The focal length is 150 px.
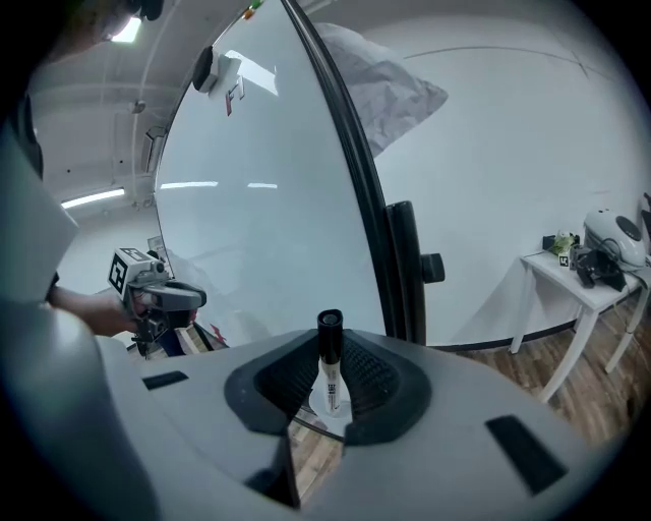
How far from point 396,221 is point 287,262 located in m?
0.14

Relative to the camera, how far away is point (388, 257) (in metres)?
0.12

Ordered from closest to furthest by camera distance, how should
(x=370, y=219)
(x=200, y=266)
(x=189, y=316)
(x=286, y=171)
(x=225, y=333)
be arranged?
(x=370, y=219), (x=286, y=171), (x=189, y=316), (x=200, y=266), (x=225, y=333)

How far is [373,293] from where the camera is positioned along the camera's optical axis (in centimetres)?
14.8

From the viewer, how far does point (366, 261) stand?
0.14 m

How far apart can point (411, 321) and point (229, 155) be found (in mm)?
322

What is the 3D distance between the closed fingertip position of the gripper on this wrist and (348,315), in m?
0.07

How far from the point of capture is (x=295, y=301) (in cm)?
20.7

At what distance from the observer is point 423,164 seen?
13.7 cm

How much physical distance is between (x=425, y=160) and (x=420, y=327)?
170 millimetres

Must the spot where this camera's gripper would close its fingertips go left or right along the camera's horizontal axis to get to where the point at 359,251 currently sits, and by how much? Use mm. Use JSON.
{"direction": "right", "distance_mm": 37}

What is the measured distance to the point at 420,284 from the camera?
0.11m

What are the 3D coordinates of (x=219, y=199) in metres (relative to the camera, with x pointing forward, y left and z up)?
(0.230, 0.193, 0.101)

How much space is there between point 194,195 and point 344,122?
0.36m

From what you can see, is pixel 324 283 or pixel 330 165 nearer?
pixel 330 165

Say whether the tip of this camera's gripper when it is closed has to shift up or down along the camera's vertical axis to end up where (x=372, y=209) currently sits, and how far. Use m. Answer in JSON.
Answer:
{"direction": "up", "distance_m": 0.093}

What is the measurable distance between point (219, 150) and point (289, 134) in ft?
0.54

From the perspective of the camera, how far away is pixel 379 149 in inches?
5.25

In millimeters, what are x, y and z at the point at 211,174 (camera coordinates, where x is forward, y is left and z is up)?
(224, 217, 153)

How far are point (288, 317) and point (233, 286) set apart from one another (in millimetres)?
150

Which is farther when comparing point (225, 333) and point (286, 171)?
point (225, 333)

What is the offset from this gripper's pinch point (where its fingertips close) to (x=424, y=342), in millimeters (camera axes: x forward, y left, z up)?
(18, -101, -31)

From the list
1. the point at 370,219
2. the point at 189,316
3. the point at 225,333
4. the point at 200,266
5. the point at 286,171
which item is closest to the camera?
the point at 370,219

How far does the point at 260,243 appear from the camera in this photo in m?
0.21

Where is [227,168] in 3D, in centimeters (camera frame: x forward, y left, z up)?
(19.9, 16.0, 14.1)

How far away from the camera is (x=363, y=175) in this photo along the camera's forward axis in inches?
4.59

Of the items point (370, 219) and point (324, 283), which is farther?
point (324, 283)
